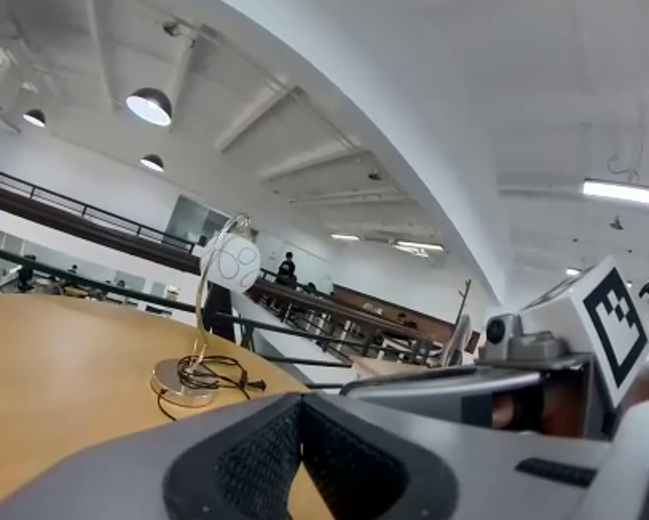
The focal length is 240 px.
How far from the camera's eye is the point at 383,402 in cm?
10.9

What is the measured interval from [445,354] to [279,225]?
530.2 cm

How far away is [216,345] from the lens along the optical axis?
73.2 cm

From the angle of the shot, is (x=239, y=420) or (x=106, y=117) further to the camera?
(x=106, y=117)

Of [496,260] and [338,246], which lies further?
[338,246]

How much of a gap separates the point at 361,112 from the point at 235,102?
11.205 feet

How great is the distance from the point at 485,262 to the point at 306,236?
440.6 cm

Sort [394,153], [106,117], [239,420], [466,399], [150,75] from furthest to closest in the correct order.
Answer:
1. [106,117]
2. [150,75]
3. [394,153]
4. [466,399]
5. [239,420]

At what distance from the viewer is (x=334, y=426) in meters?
0.079

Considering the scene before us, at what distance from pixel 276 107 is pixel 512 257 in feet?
17.765

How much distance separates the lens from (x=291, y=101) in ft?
11.128

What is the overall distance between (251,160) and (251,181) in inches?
27.09

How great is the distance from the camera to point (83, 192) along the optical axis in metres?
3.925

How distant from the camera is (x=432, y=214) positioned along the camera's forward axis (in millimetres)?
2351

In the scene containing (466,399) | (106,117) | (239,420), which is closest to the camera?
(239,420)

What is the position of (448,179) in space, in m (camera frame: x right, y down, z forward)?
(1.228, -0.794, 2.234)

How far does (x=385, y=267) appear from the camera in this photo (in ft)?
21.218

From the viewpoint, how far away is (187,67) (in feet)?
9.101

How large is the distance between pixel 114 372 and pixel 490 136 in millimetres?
3512

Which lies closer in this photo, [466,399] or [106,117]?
[466,399]

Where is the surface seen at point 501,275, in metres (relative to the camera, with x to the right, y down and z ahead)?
(3.336, 0.239, 4.081)

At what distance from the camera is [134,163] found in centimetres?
442.7

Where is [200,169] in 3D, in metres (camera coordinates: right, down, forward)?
(-3.027, -2.299, 5.325)
